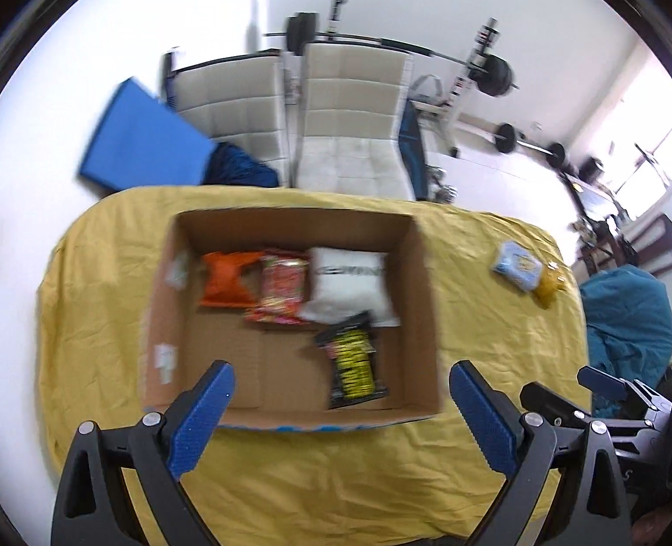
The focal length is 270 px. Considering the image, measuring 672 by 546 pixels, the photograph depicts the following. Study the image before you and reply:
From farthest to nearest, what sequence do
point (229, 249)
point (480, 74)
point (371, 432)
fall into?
1. point (480, 74)
2. point (229, 249)
3. point (371, 432)

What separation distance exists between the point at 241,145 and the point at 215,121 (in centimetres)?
14.0

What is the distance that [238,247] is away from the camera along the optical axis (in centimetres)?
38.9

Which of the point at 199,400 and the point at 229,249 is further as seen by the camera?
the point at 229,249

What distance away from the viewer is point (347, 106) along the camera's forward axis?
904 millimetres

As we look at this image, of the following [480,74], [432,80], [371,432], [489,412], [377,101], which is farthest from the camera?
[432,80]

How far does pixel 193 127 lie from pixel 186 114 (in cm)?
9.7

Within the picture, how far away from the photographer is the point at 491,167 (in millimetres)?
1739

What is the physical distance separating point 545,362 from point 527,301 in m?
0.13

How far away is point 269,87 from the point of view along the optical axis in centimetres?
68.7

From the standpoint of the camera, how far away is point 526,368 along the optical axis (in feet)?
1.22

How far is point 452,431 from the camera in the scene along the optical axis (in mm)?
328

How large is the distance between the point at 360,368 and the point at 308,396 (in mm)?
82

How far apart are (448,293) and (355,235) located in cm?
18.9

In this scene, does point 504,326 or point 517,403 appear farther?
point 504,326

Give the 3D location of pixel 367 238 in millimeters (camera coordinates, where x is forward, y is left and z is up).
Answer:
(384, -46, 49)

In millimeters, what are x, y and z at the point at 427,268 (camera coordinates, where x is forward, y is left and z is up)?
(314, -111, 6)

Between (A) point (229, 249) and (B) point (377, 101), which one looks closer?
(A) point (229, 249)

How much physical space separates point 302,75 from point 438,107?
4.912 ft

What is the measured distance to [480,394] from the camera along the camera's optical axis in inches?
3.30

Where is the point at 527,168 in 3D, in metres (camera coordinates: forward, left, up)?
(1.848, -1.722, 0.975)

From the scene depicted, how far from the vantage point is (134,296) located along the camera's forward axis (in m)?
0.36

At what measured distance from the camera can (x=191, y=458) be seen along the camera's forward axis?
0.07 meters
